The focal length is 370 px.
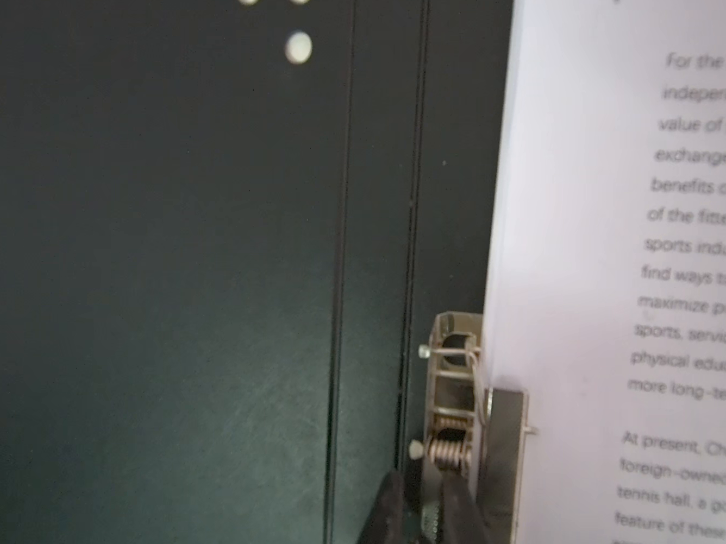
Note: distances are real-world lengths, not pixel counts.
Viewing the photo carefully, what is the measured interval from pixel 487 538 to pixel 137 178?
125 mm

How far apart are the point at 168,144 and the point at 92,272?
4.3 cm

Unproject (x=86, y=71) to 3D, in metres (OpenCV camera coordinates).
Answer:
(-0.078, -0.054, 0.121)

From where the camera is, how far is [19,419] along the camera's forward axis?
0.432 feet

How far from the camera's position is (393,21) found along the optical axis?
0.313 feet

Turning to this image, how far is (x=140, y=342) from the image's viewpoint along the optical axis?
0.389 ft

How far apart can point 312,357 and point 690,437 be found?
9.6 centimetres

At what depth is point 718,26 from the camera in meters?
0.073

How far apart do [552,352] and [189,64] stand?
12.1cm

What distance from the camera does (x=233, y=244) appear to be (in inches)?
4.30

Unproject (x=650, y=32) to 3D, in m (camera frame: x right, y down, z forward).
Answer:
(0.067, -0.052, 0.077)

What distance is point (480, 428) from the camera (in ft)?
0.284

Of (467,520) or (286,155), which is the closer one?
(467,520)

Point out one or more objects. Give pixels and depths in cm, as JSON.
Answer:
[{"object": "metal clip", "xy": [452, 409], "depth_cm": 9.0}]

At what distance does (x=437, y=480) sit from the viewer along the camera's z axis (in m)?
0.090

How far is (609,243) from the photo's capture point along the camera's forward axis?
0.079m

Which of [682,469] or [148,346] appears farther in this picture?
[148,346]

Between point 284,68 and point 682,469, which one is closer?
point 682,469
